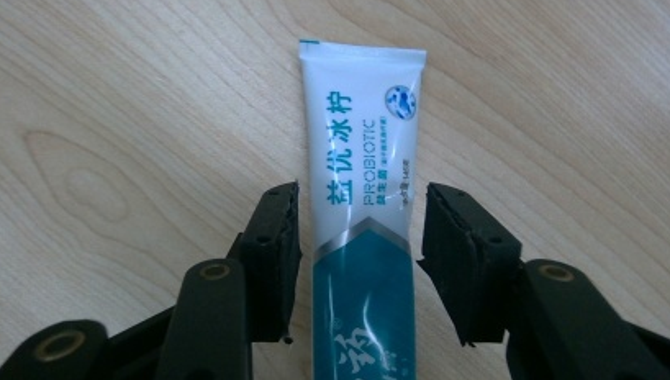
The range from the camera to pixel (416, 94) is 12.1 centimetres.
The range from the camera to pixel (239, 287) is 6.3 centimetres.
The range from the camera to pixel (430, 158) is 13.5 centimetres.
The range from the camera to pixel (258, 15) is 13.1 centimetres.
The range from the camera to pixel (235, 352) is 4.9 centimetres.
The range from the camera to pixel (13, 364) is 4.9 centimetres.
